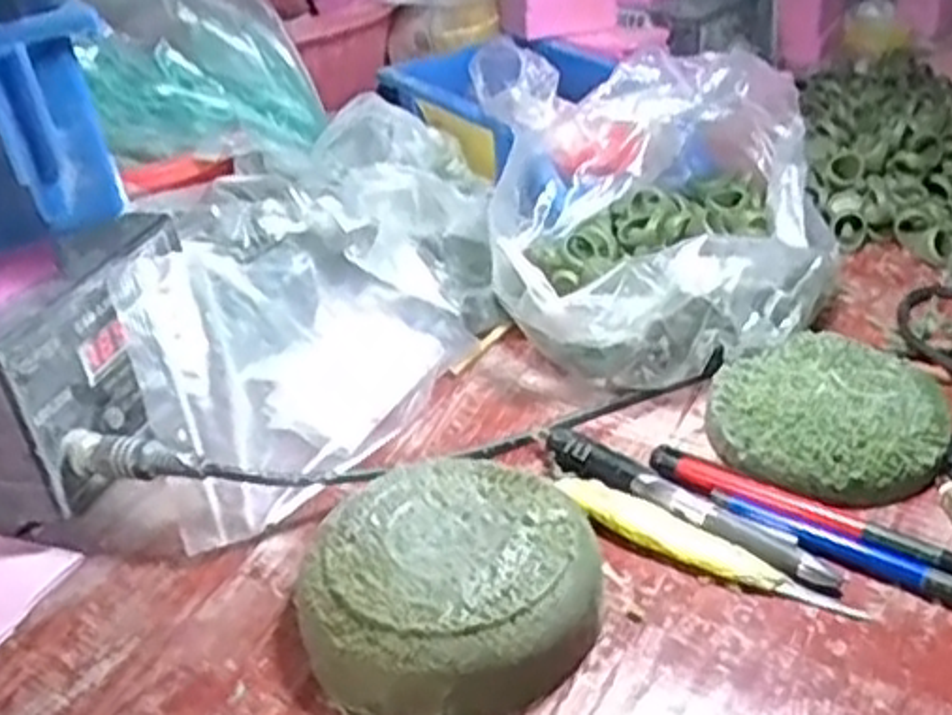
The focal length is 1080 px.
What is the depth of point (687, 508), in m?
0.439
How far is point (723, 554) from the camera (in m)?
0.420
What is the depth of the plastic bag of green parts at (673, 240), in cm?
57.2
